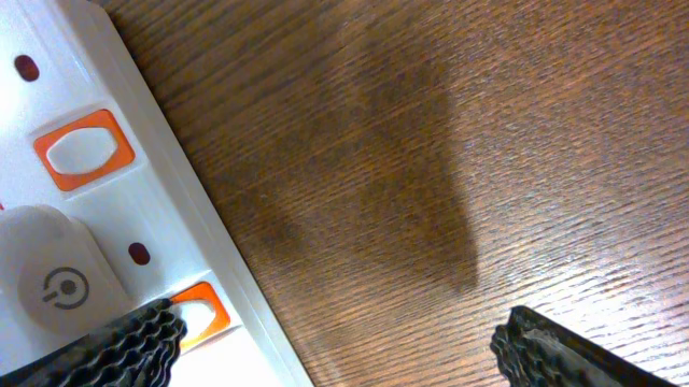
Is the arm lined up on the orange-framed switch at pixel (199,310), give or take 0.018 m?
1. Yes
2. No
2.
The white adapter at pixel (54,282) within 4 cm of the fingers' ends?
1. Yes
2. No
2.
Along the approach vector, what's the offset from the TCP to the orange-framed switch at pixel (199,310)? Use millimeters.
5 mm
